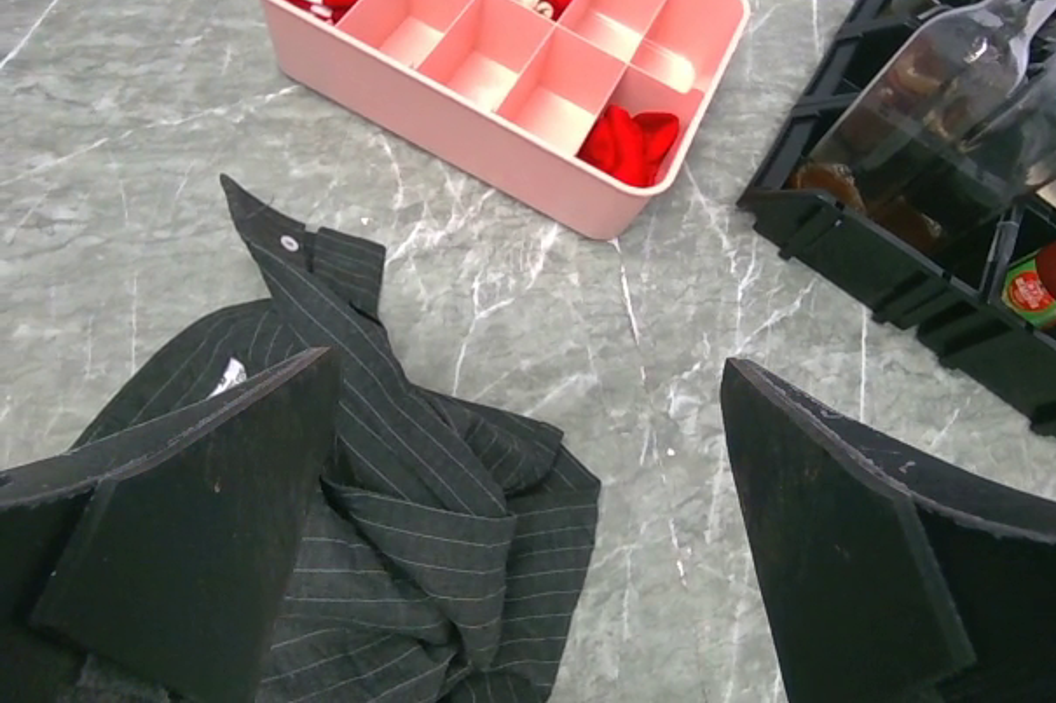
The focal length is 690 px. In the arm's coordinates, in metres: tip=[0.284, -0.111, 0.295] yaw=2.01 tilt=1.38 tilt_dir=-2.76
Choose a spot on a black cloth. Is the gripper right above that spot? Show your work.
Black cloth: at (447, 546)
Where the gripper would land: (437, 512)
Offset right in the image ≈ 0.006 m
Offset up in the image ≈ -0.014 m
Image right, in the arm's axes = (cos(yaw), sin(yaw)) = (cos(2.01), sin(2.01)) = (-0.425, 0.905)
Image up, in the arm's axes = (-sin(yaw), cos(yaw)) = (-0.905, -0.425)
Move = offset right × image right + offset up × image up = 0.006 × (-0.425, 0.905) + (-0.014) × (-0.905, -0.425) = (0.010, 0.011) m
Target = tip + move = (0.284, -0.111) + (0.010, 0.011) = (0.294, -0.100) m
Length of the move = √(0.010² + 0.011²) = 0.015 m
Lined up (within 0.02 m)? 0.015 < 0.02, so yes
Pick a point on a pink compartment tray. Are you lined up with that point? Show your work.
Pink compartment tray: at (486, 53)
Where the gripper would land: (437, 512)
Offset right in the image ≈ 0.014 m
Offset up in the image ≈ 0.366 m
Image right, in the arm's axes = (cos(yaw), sin(yaw)) = (cos(2.01), sin(2.01)) = (-0.425, 0.905)
Image up, in the arm's axes = (-sin(yaw), cos(yaw)) = (-0.905, -0.425)
Move = offset right × image right + offset up × image up = 0.014 × (-0.425, 0.905) + 0.366 × (-0.905, -0.425) = (-0.337, -0.143) m
Target = tip + move = (0.284, -0.111) + (-0.337, -0.143) = (-0.053, -0.254) m
Length of the move = √((-0.337)² + (-0.143)²) = 0.366 m
Lined up (within 0.02 m)? 0.366 ≥ 0.02, so no
